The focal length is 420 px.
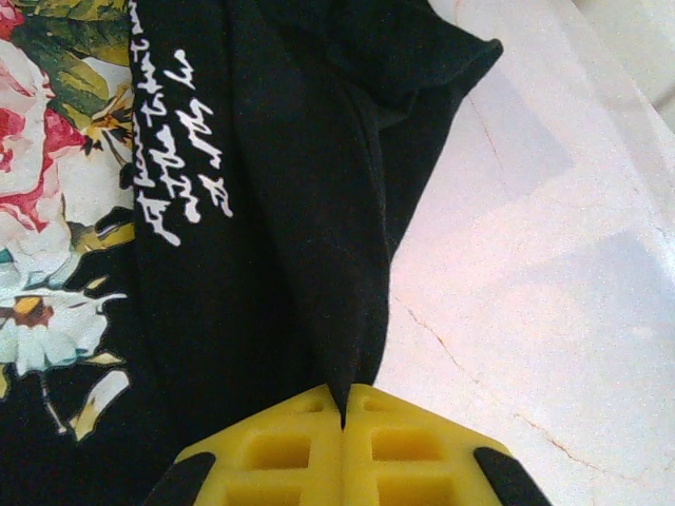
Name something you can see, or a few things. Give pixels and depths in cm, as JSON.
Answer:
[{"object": "black cloth", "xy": [285, 210], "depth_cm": 11.4}]

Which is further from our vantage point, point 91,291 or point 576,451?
point 576,451

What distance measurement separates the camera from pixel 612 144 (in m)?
0.341

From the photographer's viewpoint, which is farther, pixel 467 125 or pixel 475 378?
pixel 467 125

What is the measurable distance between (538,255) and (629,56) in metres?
0.402

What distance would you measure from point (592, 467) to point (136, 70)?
0.773 ft

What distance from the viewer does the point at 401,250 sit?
0.568ft

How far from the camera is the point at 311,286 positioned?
109 millimetres

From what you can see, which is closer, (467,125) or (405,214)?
(405,214)

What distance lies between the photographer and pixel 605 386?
0.700 ft

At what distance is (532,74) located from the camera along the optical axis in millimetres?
307

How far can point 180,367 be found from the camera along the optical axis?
103 mm

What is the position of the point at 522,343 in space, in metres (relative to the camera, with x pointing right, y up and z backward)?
(0.086, -0.042, -0.192)

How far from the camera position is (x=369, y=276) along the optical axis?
0.412 feet

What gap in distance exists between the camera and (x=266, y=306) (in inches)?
4.42

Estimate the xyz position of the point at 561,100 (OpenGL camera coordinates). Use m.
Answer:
(0.173, 0.118, -0.319)

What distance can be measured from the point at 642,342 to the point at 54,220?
303 mm

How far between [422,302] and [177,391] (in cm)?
10.0
